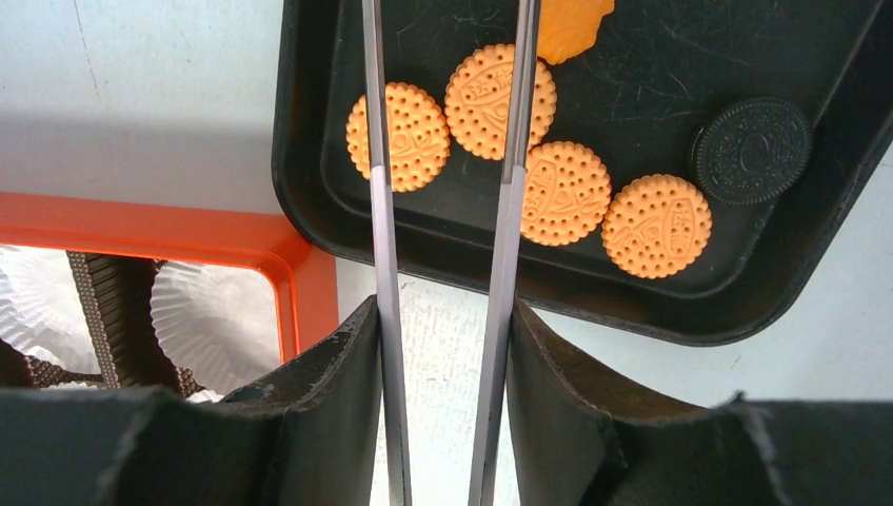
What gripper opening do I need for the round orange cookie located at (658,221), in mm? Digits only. 47
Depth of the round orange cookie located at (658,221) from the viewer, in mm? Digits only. 204
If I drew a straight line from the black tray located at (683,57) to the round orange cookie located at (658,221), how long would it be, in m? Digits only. 0.07
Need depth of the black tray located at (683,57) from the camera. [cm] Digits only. 19
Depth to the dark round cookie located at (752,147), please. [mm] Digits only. 187
